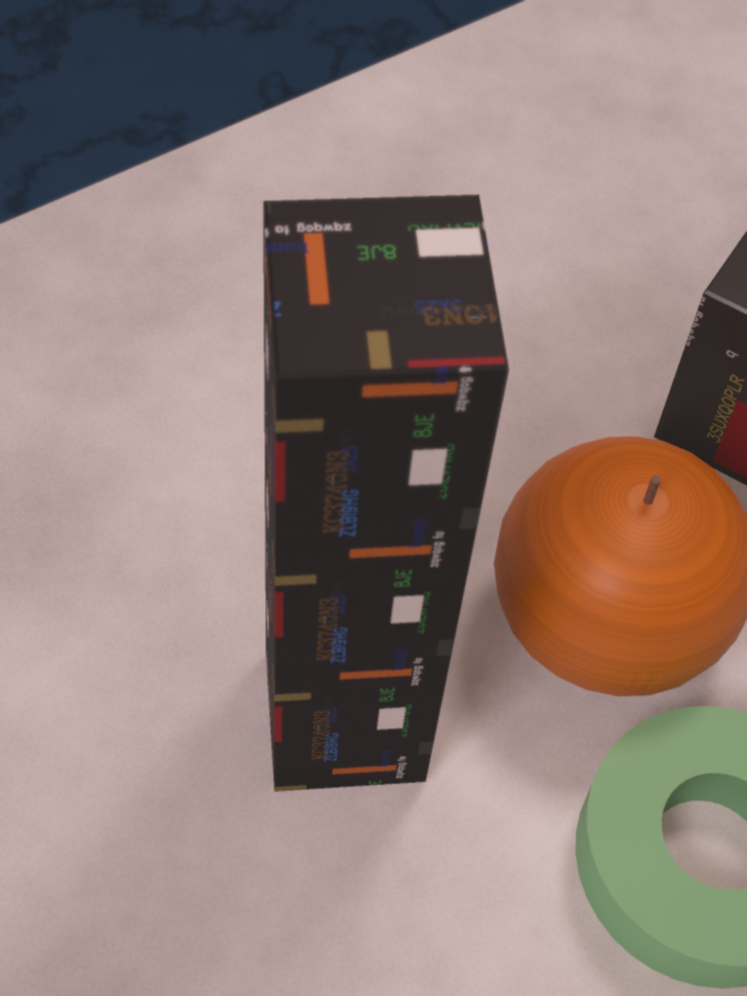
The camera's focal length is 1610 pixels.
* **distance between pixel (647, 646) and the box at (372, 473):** 13.3 cm
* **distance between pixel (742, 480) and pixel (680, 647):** 10.1 cm
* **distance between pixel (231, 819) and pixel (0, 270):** 20.8 cm
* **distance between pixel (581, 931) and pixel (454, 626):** 10.7 cm
